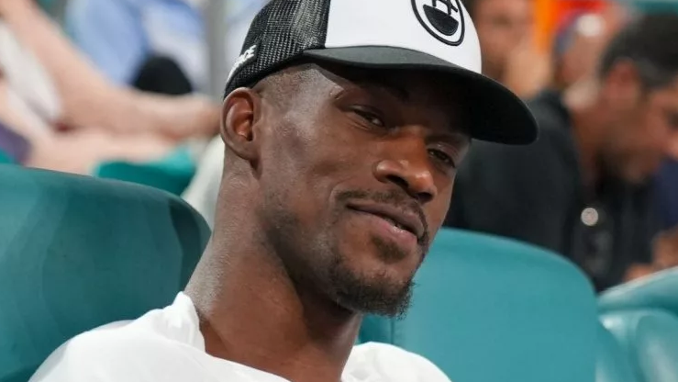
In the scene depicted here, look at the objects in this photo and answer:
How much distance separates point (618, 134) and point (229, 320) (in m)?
2.79

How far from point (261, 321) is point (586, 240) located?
8.68 feet

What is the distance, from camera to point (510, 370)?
2.81 m

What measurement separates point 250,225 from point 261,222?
0.05 ft

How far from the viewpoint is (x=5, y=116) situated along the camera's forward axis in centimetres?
443

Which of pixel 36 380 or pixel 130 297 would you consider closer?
pixel 36 380

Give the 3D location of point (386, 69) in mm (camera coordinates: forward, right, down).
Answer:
(2093, 40, -101)

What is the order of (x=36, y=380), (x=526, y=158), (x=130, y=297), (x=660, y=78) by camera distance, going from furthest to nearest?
(x=660, y=78)
(x=526, y=158)
(x=130, y=297)
(x=36, y=380)

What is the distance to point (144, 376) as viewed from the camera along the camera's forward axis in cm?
193

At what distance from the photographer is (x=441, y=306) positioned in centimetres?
276

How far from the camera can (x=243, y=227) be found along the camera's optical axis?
2.16 metres

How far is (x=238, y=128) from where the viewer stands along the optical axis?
2.20m

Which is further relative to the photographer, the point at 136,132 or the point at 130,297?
the point at 136,132

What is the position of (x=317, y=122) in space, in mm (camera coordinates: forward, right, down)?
(2100, -18, -57)

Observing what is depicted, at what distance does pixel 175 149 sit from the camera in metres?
5.17

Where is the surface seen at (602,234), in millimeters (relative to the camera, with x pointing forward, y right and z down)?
(4807, 500, 83)

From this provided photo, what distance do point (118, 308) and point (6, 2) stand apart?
2.29 metres

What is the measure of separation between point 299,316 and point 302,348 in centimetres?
3

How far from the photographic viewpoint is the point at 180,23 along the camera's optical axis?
18.1 ft

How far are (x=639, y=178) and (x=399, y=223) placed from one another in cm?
294

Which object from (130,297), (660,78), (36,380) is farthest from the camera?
(660,78)

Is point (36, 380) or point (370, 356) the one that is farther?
point (370, 356)

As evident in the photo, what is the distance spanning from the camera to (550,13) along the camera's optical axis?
712 cm
